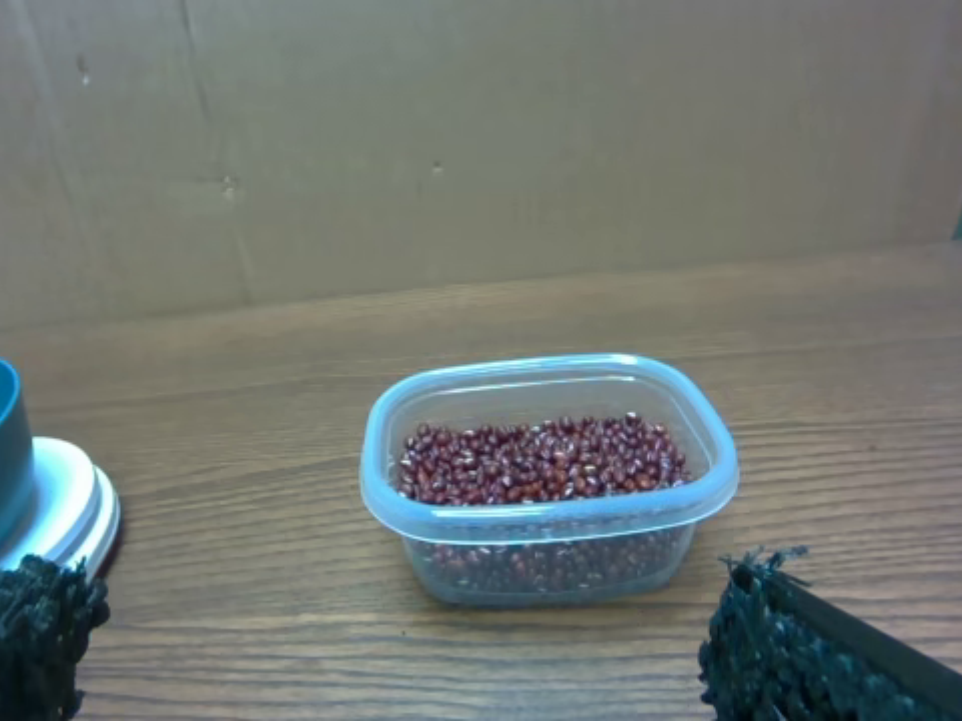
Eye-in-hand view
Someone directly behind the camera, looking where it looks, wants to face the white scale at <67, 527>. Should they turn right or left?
Left.
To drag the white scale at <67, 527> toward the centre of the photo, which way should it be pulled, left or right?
Right.
